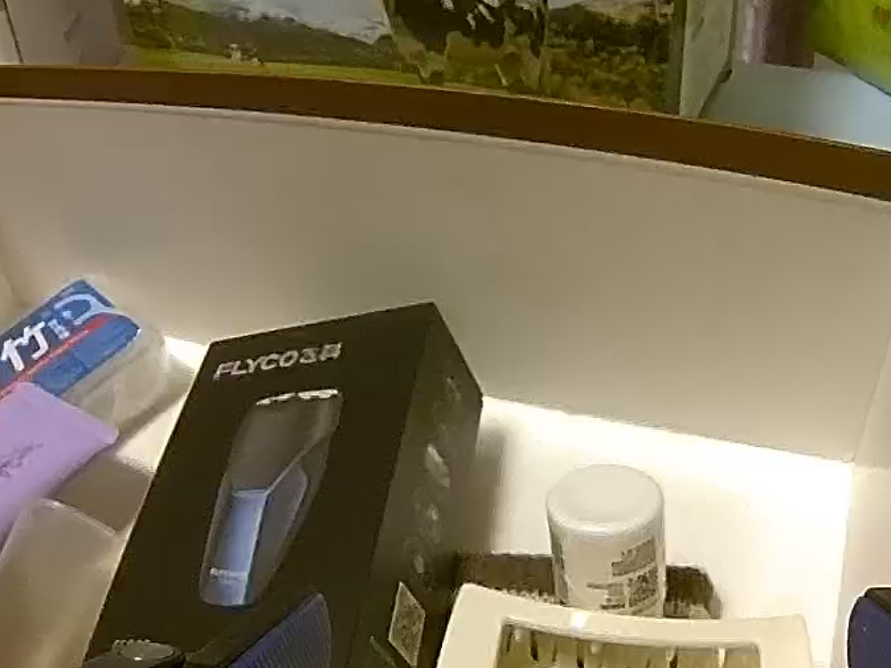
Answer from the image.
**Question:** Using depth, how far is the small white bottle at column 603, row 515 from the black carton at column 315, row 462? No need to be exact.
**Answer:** ~7 centimetres.

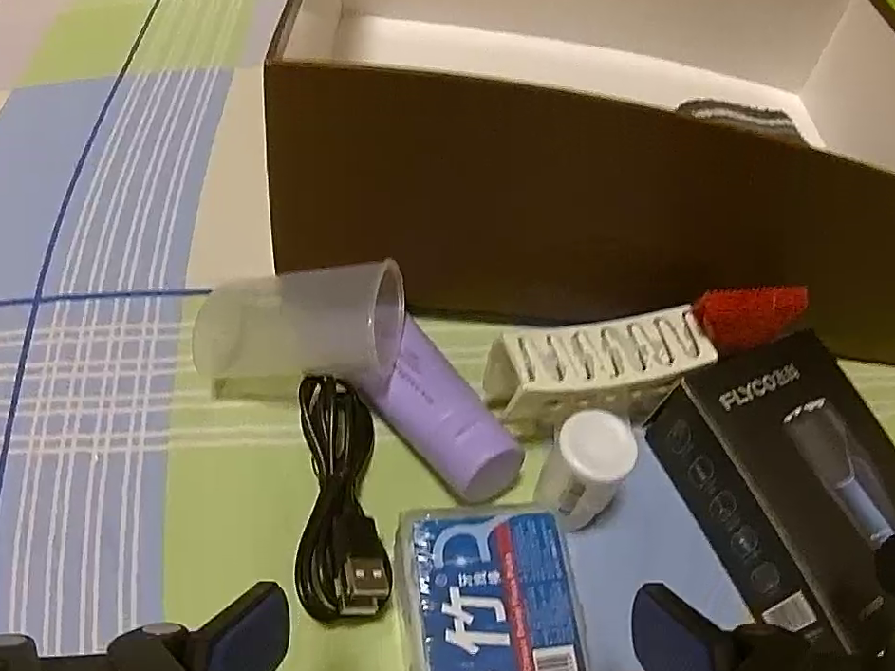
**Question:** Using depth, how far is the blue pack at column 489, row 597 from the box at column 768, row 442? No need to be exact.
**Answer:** ~11 centimetres.

